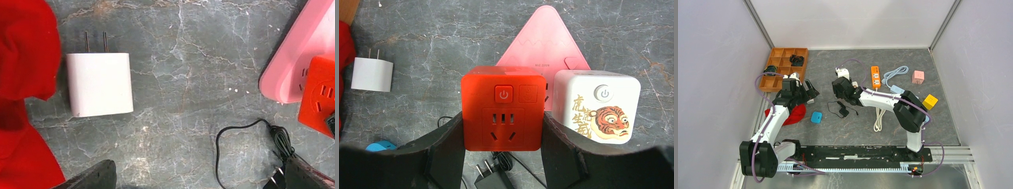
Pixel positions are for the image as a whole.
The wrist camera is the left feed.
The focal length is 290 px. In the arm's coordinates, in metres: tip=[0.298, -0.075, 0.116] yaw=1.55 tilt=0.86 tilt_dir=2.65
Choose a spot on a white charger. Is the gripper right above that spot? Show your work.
White charger: pixel (100, 83)
Spot straight below the gripper: (140, 135)
Offset right in the image ~ -0.035 m
Offset up in the image ~ 0.043 m
Image right, in the arm's axes = (cos(yaw), sin(yaw)) = (cos(1.55), sin(1.55)) = (0.021, 1.000)
Image up, in the arm's axes = (-sin(yaw), cos(yaw)) = (-1.000, 0.021)
Move = offset right * image right + offset up * image up = -0.035 * (0.021, 1.000) + 0.043 * (-1.000, 0.021) = (-0.044, -0.034) m
Goal = tip + move = (0.298, -0.075) + (-0.044, -0.034) = (0.254, -0.109) m
Length of the move = sqrt((-0.044)**2 + (-0.034)**2) = 0.056 m
Lined up (within 0.02 m)? 0.056 >= 0.02, so no
